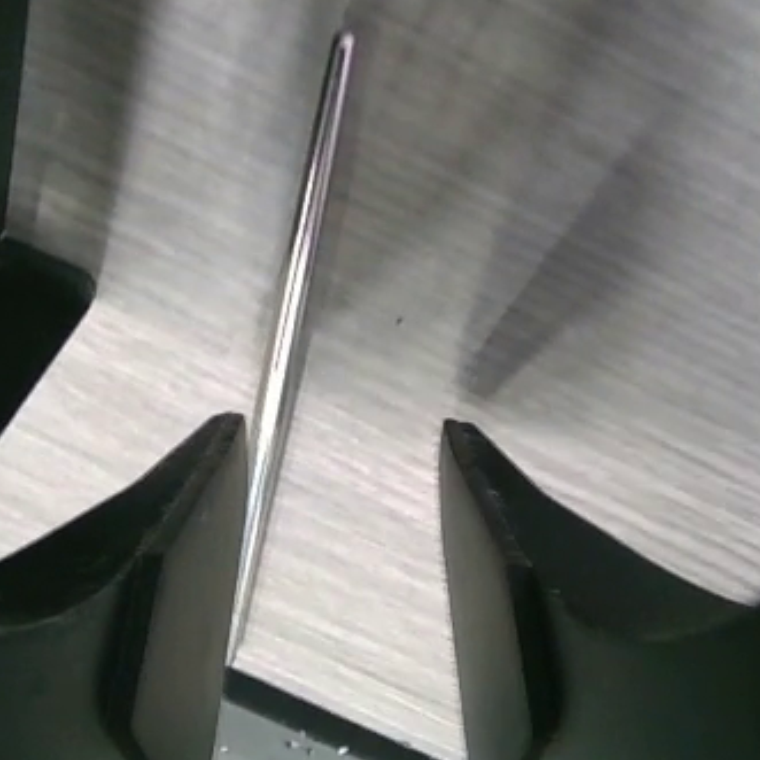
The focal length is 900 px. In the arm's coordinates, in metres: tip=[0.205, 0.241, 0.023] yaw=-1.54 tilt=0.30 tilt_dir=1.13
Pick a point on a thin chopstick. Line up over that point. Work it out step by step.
Thin chopstick: pixel (297, 274)
Where the gripper would land: (352, 375)
Offset right in the image: about -0.008 m
Offset up in the image: about 0.022 m
Image right, in the arm's axes = (cos(yaw), sin(yaw)) = (cos(-1.54), sin(-1.54)) = (0.031, -1.000)
Image up, in the arm's axes = (-sin(yaw), cos(yaw)) = (1.000, 0.031)
Move = offset right * image right + offset up * image up = -0.008 * (0.031, -1.000) + 0.022 * (1.000, 0.031) = (0.022, 0.009) m
New position = tip + move = (0.205, 0.241) + (0.022, 0.009) = (0.227, 0.250) m
Distance to move = sqrt(0.022^2 + 0.009^2) = 0.024 m
Lined up before moving (within 0.02 m)? 0.024 >= 0.02, so no
